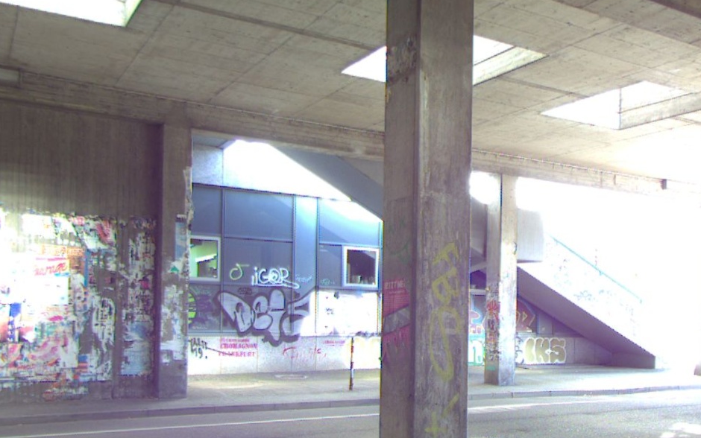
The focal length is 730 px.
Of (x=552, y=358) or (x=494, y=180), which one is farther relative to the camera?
(x=552, y=358)

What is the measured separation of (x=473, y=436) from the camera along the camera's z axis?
821cm

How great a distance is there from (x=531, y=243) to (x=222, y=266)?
710cm

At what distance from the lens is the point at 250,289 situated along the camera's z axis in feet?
56.0

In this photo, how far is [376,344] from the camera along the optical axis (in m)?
5.50

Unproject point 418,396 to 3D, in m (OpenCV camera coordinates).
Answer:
(0.49, 1.22, 5.13)

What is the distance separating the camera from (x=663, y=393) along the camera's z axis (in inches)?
527

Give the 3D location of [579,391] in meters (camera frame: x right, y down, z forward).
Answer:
(4.59, 3.29, 14.11)

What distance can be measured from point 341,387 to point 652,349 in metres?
11.2

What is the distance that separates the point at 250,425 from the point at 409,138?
5.36 m

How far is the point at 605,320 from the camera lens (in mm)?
19494

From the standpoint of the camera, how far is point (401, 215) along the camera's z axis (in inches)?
209

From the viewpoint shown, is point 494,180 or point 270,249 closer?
point 494,180

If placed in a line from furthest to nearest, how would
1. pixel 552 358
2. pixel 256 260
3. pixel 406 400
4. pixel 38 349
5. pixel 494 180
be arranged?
1. pixel 552 358
2. pixel 256 260
3. pixel 494 180
4. pixel 38 349
5. pixel 406 400

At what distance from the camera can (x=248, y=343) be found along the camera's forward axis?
16.9 meters

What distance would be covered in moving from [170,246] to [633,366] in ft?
41.7

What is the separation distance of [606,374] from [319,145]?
341 inches

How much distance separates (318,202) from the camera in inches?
710

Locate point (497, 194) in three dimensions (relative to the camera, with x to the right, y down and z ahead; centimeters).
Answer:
(319, -51, 1587)

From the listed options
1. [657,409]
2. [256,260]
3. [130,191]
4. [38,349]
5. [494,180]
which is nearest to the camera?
[657,409]

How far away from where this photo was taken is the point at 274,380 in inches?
570

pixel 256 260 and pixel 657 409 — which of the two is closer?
pixel 657 409

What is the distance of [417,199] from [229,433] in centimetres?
471
